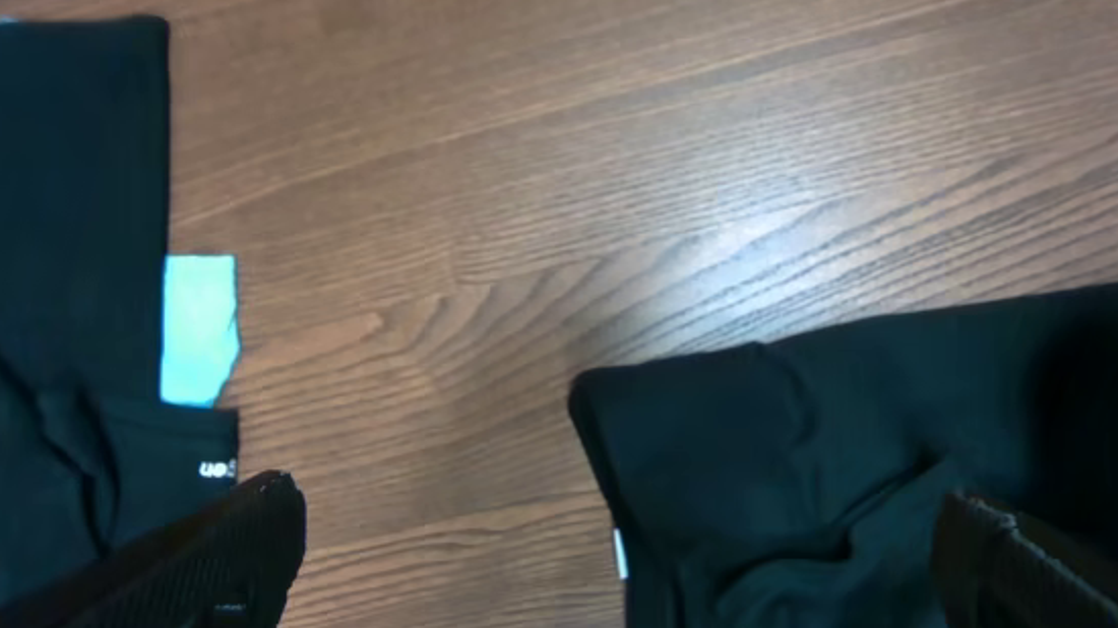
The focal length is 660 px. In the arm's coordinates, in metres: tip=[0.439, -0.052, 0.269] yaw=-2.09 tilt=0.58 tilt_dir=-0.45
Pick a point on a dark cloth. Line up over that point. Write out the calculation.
Dark cloth: pixel (779, 450)
Going straight down, the gripper lands at: (642, 400)
Error right in the picture ~ 0.071 m
Error up in the picture ~ -0.023 m
Picture right, in the arm's axes = (cos(yaw), sin(yaw)) = (cos(-2.09), sin(-2.09)) = (-0.496, -0.868)
Picture up, in the arm's axes = (-sin(yaw), cos(yaw)) = (0.868, -0.496)
Move = error right * picture right + error up * picture up = 0.071 * (-0.496, -0.868) + (-0.023) * (0.868, -0.496) = (-0.055, -0.050) m
Goal = tip + move = (0.439, -0.052) + (-0.055, -0.050) = (0.384, -0.102) m
Length of the move = sqrt((-0.055)**2 + (-0.050)**2) = 0.074 m
Already lined up (within 0.02 m)? 0.074 >= 0.02, so no
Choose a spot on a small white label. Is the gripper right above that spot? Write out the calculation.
Small white label: pixel (210, 468)
Going straight down, the gripper lands at: (642, 400)
Error right in the picture ~ -0.243 m
Error up in the picture ~ -0.043 m
Picture right, in the arm's axes = (cos(yaw), sin(yaw)) = (cos(-2.09), sin(-2.09)) = (-0.496, -0.868)
Picture up, in the arm's axes = (-sin(yaw), cos(yaw)) = (0.868, -0.496)
Move = error right * picture right + error up * picture up = -0.243 * (-0.496, -0.868) + (-0.043) * (0.868, -0.496) = (0.083, 0.232) m
Goal = tip + move = (0.439, -0.052) + (0.083, 0.232) = (0.522, 0.180) m
Length of the move = sqrt(0.083**2 + 0.232**2) = 0.246 m
Lined up (within 0.02 m)? 0.246 >= 0.02, so no
